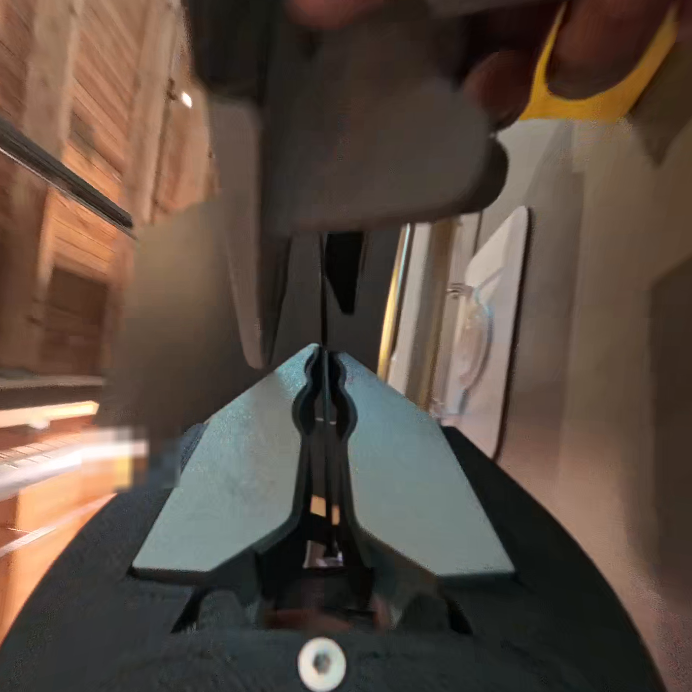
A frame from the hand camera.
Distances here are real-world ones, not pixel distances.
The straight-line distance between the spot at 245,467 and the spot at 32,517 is 441 cm.
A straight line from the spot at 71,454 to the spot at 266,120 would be 325 cm long.
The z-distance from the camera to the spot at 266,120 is 9 cm.
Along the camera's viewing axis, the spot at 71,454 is 260 cm out.
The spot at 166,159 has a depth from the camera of 498 cm.
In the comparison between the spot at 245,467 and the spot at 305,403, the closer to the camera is the spot at 245,467.
